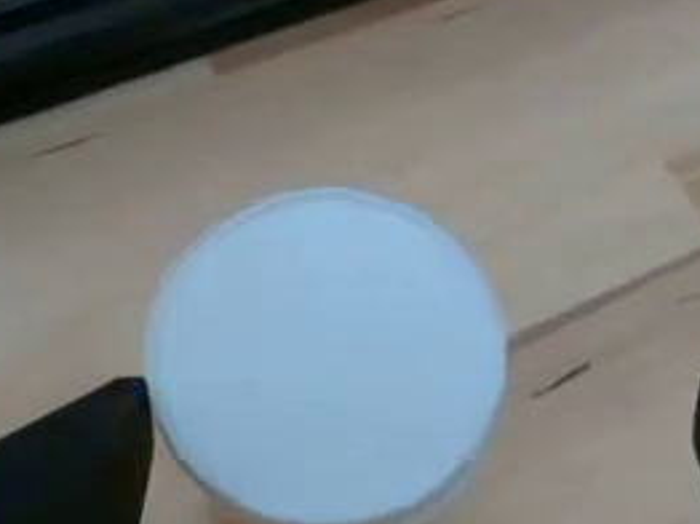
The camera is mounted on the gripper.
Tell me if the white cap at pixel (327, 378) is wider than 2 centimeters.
yes
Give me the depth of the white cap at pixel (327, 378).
I'd say 106 millimeters.
